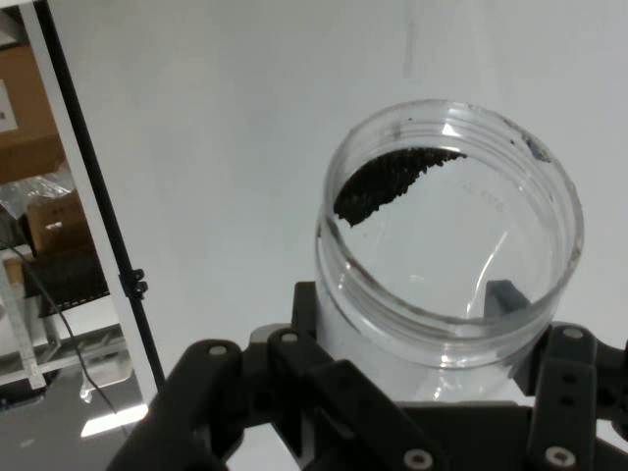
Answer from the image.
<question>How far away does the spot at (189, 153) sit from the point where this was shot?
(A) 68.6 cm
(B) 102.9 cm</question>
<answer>B</answer>
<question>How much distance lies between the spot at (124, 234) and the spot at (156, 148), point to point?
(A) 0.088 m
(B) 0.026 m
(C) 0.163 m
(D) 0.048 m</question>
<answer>C</answer>
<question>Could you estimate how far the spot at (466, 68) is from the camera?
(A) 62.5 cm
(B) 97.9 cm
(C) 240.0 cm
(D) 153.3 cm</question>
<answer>B</answer>
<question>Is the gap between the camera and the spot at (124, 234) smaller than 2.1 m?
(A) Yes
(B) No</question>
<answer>A</answer>
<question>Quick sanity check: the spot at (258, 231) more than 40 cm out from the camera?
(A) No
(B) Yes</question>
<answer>B</answer>
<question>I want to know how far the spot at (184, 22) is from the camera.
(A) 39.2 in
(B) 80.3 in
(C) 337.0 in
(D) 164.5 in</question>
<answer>A</answer>
